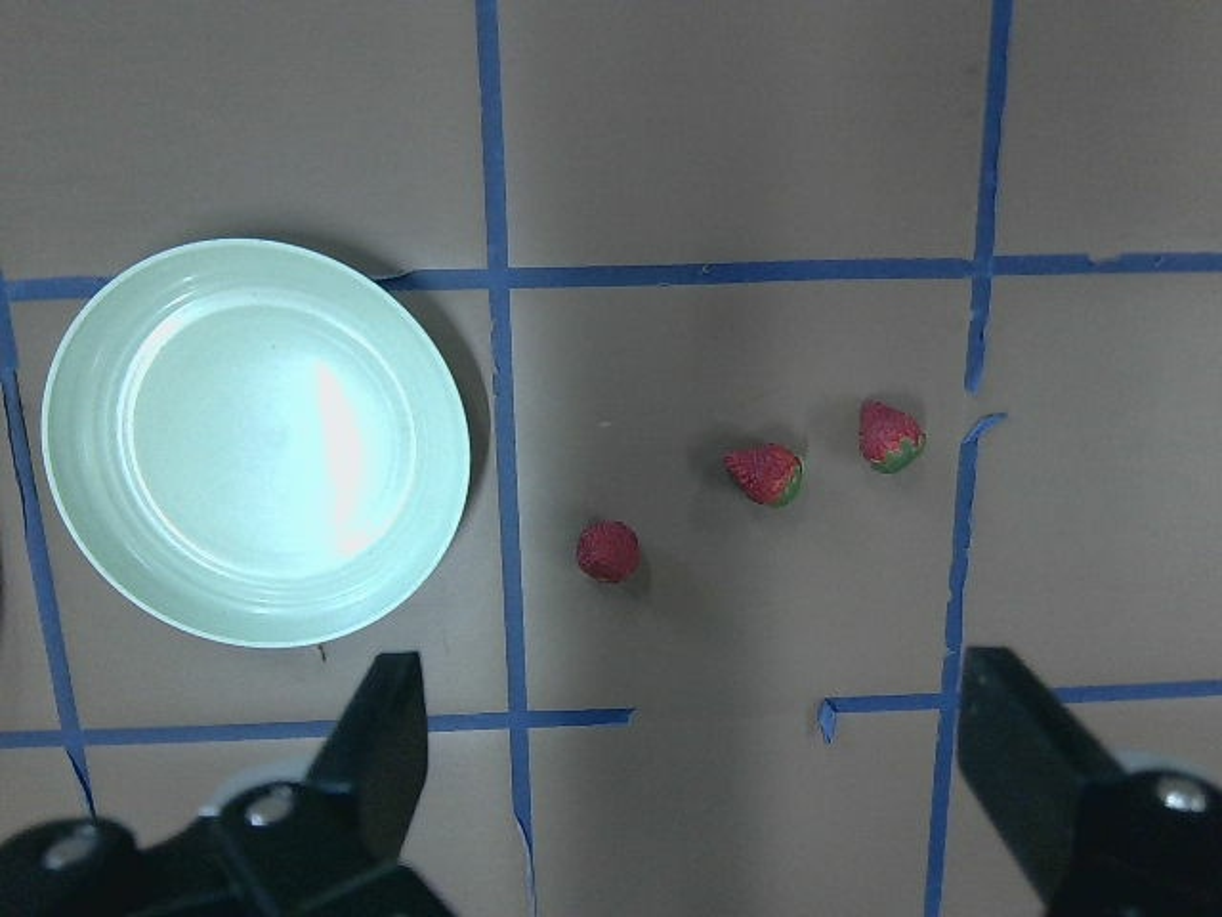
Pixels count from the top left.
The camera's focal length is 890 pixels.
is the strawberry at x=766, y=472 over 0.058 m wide Nope.
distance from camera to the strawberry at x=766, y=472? Maybe 0.433 m.
